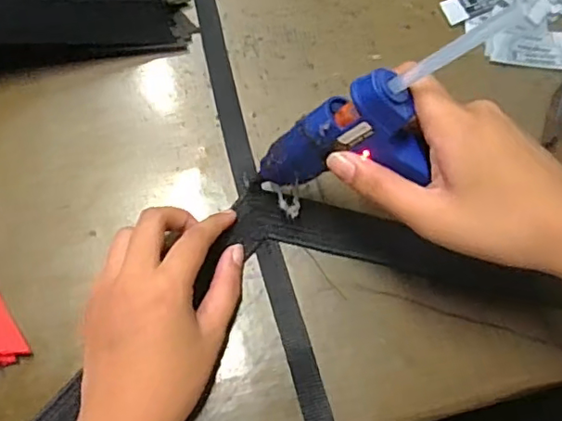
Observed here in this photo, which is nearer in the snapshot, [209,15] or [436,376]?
[436,376]

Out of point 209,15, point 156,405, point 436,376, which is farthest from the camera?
point 209,15

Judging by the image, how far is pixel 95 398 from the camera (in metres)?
0.286

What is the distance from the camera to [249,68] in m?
0.399

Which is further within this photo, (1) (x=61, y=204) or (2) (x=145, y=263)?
(1) (x=61, y=204)

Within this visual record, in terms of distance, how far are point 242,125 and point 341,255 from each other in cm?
11.1

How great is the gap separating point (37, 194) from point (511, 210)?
0.923 ft

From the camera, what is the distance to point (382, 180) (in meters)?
0.285

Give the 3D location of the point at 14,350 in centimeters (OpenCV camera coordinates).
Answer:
(-15.3, 8.0, 31.8)

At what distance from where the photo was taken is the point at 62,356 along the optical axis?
329 mm

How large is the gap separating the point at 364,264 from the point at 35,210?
213mm

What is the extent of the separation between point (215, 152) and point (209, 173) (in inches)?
0.64

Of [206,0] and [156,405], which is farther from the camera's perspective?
[206,0]

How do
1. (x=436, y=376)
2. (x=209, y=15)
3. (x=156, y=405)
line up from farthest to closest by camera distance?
(x=209, y=15), (x=436, y=376), (x=156, y=405)

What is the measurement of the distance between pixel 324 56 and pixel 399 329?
0.648ft

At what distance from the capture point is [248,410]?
1.087 ft

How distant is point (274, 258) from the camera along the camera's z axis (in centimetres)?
35.7

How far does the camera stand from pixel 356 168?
0.290 meters

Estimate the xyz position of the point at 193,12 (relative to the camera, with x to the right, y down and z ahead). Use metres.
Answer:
(-0.065, -0.146, 0.408)

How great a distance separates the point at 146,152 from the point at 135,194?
0.101 ft

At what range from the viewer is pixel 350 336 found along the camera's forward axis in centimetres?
34.7

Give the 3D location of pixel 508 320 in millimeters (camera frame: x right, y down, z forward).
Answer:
(140, 68, 359)

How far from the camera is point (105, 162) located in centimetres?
37.1
